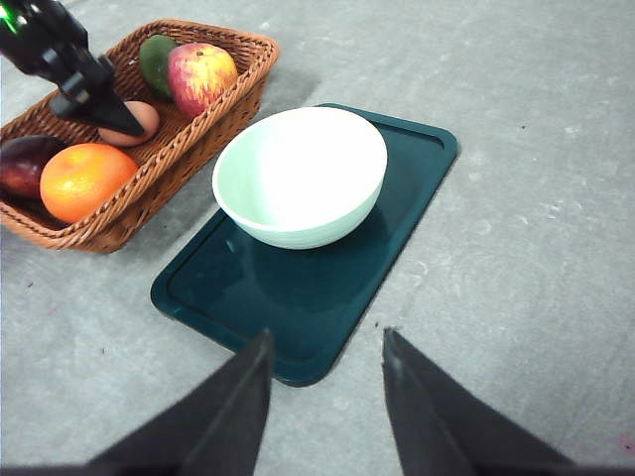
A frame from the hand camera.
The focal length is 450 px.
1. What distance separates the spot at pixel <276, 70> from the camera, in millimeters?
536 millimeters
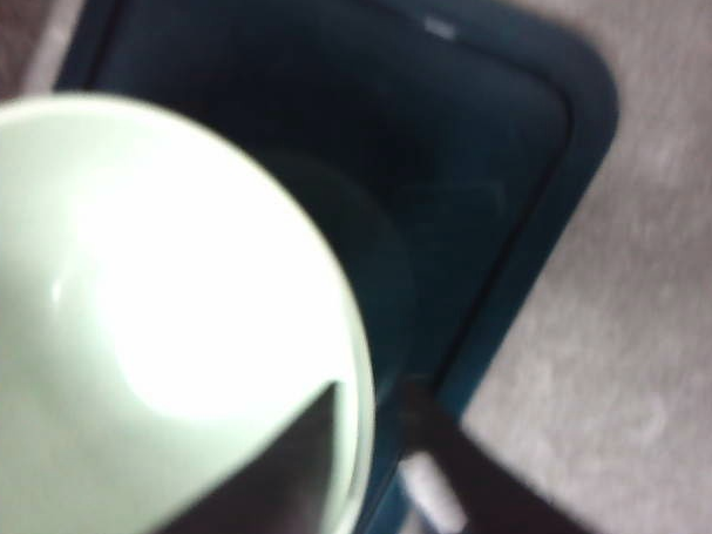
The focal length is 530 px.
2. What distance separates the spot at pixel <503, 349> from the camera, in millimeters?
160 millimeters
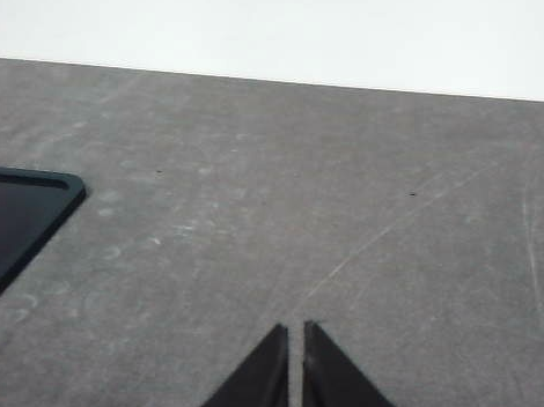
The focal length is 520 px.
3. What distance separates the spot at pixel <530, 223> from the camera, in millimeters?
419 millimeters
